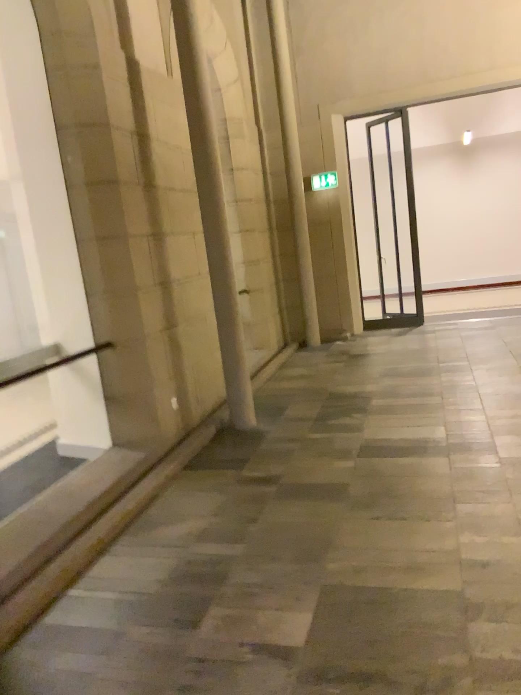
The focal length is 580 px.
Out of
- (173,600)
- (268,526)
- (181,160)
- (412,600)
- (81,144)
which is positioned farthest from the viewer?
(181,160)

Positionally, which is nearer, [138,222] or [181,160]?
[138,222]

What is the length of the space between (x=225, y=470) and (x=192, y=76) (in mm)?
2981

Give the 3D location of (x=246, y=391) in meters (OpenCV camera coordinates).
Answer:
(-0.11, 0.44, 4.98)

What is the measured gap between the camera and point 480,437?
13.2 feet

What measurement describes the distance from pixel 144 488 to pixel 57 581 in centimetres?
101

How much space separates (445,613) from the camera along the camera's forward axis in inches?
91.0

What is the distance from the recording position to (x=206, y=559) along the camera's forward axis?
2.92 metres

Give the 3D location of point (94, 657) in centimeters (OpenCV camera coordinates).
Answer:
(-65, 125, 229)

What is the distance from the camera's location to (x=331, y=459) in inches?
157

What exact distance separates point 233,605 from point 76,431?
2.61 m

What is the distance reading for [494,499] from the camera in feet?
10.3

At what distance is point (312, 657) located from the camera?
2156 millimetres

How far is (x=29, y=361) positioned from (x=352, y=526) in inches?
101

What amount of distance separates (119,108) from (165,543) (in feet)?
10.2

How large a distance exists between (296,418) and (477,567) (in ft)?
8.11

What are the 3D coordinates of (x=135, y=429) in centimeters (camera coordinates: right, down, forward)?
(-96, 69, 452)

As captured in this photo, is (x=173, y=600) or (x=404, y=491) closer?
(x=173, y=600)

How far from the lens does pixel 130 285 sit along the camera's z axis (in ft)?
14.3

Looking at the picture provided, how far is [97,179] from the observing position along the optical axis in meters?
4.17

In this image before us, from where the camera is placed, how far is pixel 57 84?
4027 mm

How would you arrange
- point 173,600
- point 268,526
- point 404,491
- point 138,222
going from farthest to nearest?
1. point 138,222
2. point 404,491
3. point 268,526
4. point 173,600

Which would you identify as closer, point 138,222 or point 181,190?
point 138,222
